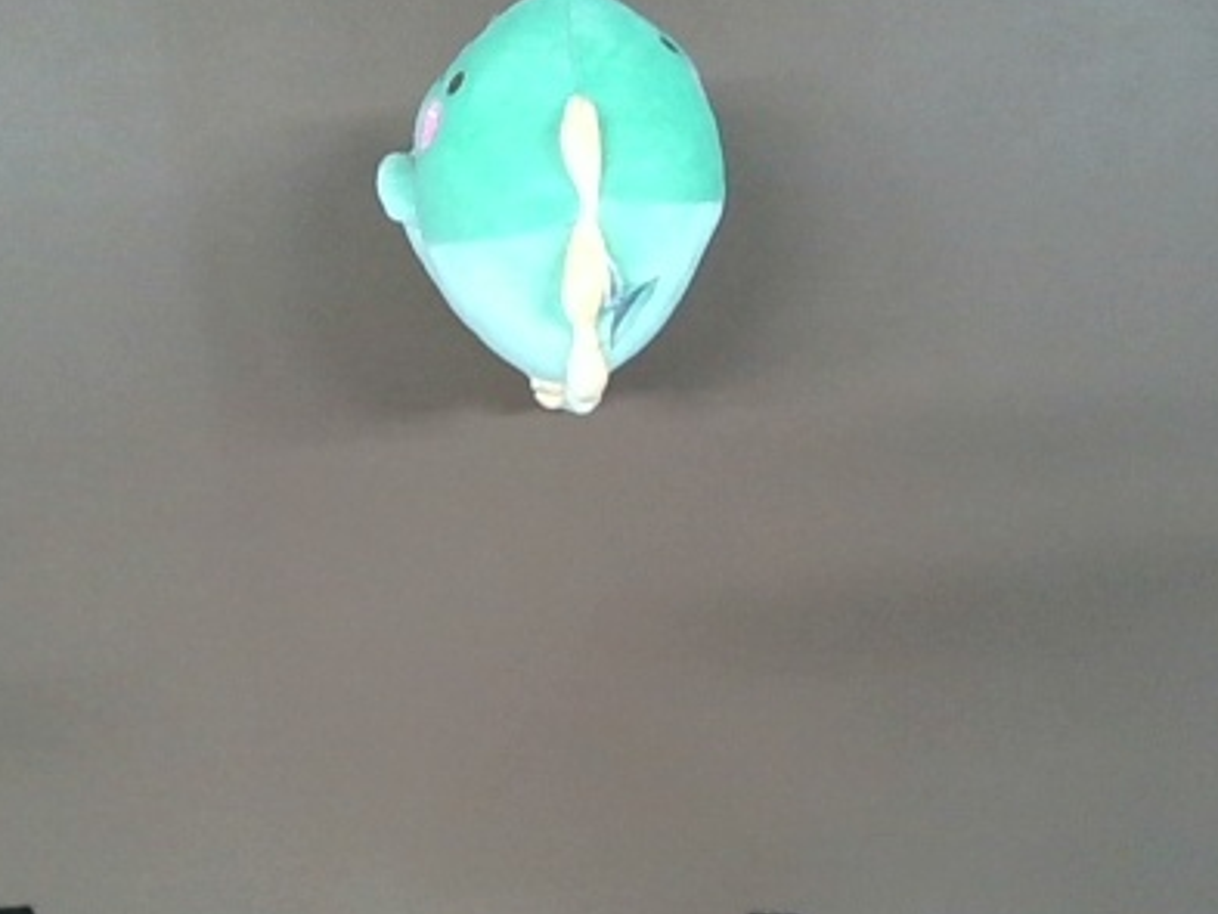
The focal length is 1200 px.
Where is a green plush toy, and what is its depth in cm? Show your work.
Pixel: (553, 193)
Edges: (457, 312), (680, 50)
Apparent span = sqrt((680 - 457)^2 + (312 - 50)^2) = 344 px
Physical span: about 11.0 cm
Depth = focal length * physical span / apparent span = 1200 * 11.0 / 344 = 38.4 cm
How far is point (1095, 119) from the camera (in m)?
0.53
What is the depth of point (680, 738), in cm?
60.6
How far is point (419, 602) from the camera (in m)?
0.59
